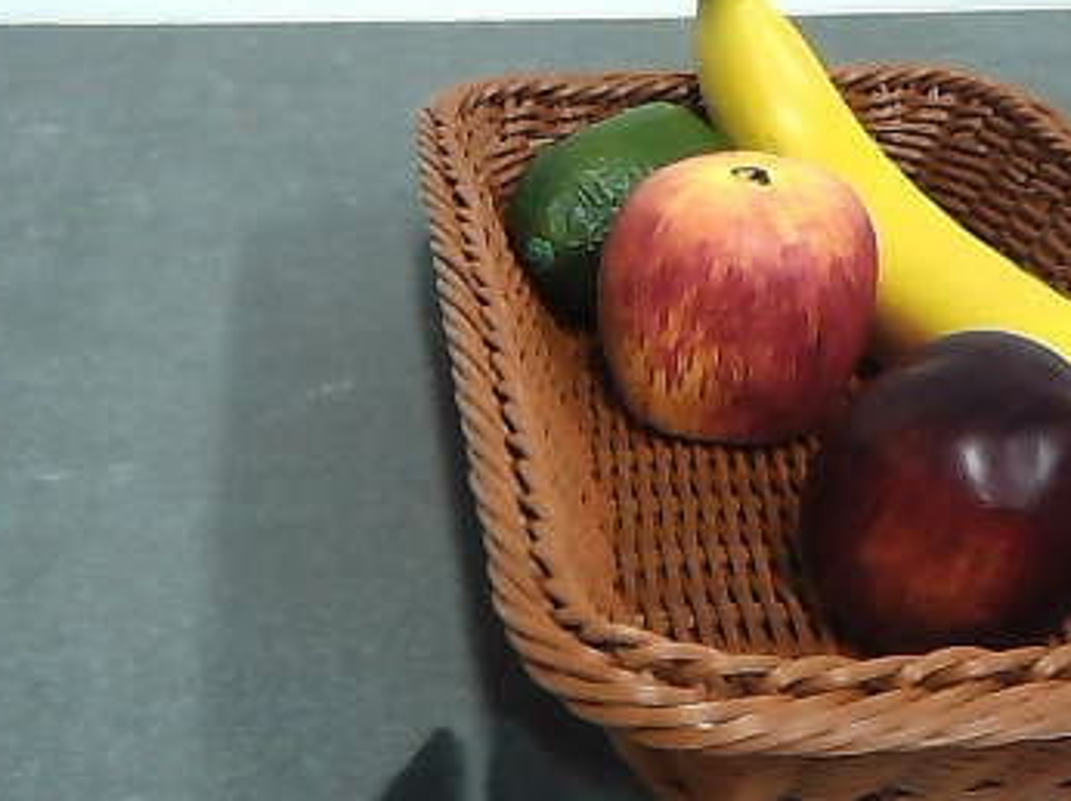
The span of the red-orange apple-like fruit seen at (741, 258) from edge to edge is 67 millimeters.
Going straight from the banana seen at (945, 282) to the red-orange apple-like fruit seen at (741, 258) covers 67 millimeters.
